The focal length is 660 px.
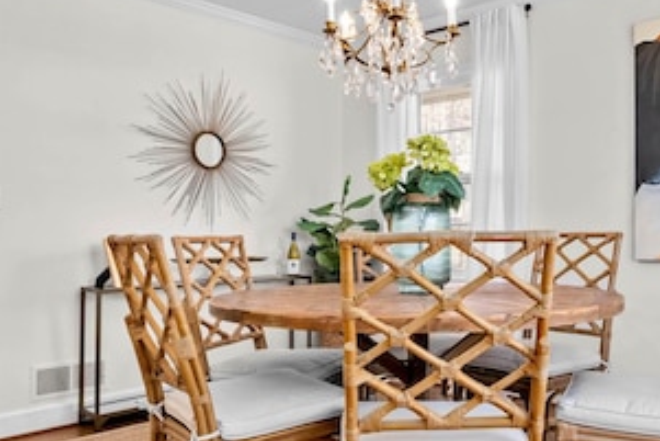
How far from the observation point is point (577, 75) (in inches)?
145

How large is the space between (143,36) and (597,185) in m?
2.78

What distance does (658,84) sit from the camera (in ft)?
10.9

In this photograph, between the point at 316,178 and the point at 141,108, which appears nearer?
the point at 141,108

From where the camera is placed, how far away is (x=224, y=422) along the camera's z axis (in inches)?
73.4

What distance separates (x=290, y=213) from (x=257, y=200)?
0.95 ft

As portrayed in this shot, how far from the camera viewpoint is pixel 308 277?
14.9 feet

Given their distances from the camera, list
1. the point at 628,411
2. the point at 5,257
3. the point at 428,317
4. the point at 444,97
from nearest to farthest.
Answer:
the point at 428,317 < the point at 628,411 < the point at 5,257 < the point at 444,97

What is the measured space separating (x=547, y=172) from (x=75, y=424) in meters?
2.99

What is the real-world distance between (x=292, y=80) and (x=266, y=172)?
71 cm

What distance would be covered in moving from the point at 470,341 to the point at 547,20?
8.61 ft

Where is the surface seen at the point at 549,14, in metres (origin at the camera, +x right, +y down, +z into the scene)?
(1.32, -1.23, 3.82)

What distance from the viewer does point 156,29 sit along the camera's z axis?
4183mm

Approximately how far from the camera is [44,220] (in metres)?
3.77

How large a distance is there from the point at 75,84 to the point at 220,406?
2524mm

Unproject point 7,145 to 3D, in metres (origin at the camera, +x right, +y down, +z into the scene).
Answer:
(-1.59, -0.37, 3.65)

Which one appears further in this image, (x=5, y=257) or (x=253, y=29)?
(x=253, y=29)

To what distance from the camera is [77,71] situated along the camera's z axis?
387cm

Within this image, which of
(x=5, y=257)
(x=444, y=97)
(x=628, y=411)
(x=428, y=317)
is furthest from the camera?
(x=444, y=97)

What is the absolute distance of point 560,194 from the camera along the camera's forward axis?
12.3ft

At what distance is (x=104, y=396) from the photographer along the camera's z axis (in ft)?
13.0

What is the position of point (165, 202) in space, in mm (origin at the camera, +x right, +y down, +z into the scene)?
(-958, -105, 4205)
